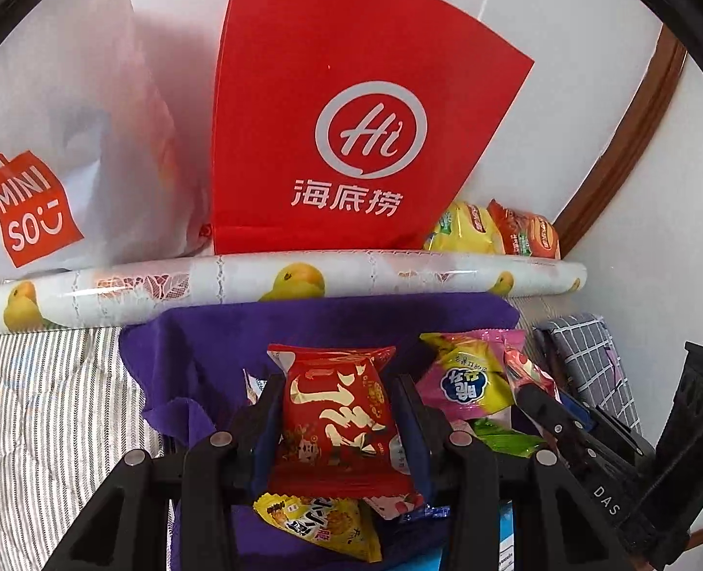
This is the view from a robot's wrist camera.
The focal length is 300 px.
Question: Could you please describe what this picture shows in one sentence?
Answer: A black gripper is around a shiny red snack packet above a purple cloth with other colourful packets, while a rolled sheet with a fruit print, a large red bag and a white bag are behind it.

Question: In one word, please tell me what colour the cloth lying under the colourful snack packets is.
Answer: Purple

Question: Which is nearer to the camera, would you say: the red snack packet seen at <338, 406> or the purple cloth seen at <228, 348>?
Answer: red snack packet

